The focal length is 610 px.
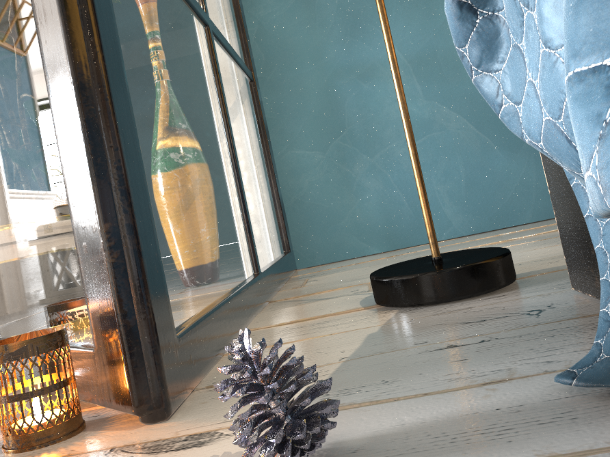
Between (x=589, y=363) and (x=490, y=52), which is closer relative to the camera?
(x=490, y=52)

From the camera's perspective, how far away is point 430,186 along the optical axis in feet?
6.37

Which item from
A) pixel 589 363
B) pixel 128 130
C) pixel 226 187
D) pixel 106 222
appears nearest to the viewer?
pixel 589 363

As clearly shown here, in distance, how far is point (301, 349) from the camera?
2.65 ft

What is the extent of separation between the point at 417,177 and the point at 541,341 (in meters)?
0.44

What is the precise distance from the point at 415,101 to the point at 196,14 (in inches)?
36.6

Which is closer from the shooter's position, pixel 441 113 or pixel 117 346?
pixel 117 346

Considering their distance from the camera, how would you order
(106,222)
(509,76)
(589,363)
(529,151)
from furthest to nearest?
(529,151) > (106,222) > (589,363) > (509,76)

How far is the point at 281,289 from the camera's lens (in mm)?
1545

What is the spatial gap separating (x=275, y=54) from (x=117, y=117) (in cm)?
142

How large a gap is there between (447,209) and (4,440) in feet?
5.09

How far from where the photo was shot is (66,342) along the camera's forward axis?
2.10ft

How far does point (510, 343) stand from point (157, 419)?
36 centimetres

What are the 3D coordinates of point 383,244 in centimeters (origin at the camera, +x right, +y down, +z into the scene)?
(25, 5, 196)

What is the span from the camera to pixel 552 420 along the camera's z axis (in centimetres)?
43

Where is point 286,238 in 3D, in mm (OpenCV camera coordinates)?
(-59, 29, 1906)

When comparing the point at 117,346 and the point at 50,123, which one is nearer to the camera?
the point at 117,346

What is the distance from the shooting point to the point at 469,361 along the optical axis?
0.60 metres

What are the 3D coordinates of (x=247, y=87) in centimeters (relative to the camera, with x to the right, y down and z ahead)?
(-17, -42, 177)

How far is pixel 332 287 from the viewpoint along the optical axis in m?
1.37

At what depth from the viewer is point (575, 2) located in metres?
0.20

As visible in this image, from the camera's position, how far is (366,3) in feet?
6.34

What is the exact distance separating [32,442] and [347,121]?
152cm
